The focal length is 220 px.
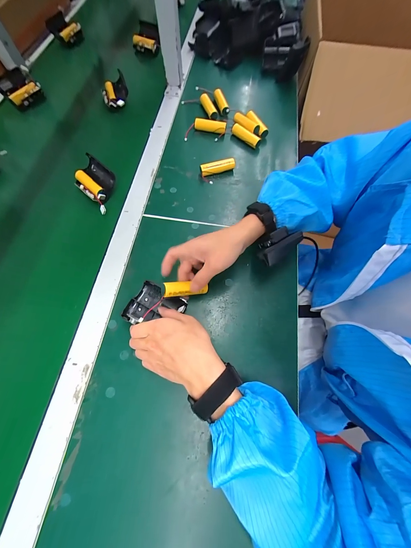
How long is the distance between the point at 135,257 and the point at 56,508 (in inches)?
13.32

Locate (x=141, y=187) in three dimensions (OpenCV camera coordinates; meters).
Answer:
(-0.133, -0.178, 0.447)

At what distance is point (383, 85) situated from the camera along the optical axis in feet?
1.566

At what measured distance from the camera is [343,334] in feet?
0.909

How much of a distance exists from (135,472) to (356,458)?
0.256 m

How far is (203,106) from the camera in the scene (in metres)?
0.542

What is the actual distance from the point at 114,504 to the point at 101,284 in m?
0.287

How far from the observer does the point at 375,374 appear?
0.225 metres

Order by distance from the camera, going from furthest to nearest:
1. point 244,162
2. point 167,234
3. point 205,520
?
point 244,162 → point 167,234 → point 205,520

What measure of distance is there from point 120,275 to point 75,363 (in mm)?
146

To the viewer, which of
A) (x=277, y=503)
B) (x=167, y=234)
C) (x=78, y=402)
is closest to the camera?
(x=277, y=503)

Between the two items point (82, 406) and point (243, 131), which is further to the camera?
point (243, 131)

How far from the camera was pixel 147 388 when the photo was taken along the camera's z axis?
0.310 metres

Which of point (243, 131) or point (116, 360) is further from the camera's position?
point (243, 131)

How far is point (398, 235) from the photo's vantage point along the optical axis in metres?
0.204

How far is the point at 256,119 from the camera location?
48.6 centimetres

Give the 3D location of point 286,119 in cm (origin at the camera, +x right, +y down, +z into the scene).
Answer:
(21.6, -41.5, 58.2)

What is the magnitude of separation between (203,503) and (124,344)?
8.65 inches

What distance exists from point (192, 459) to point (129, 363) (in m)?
0.149

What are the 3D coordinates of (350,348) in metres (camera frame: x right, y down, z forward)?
(0.175, 0.090, 0.261)

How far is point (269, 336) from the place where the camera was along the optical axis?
1.111ft

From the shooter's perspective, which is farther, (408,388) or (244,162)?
(244,162)

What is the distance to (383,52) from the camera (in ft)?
1.526
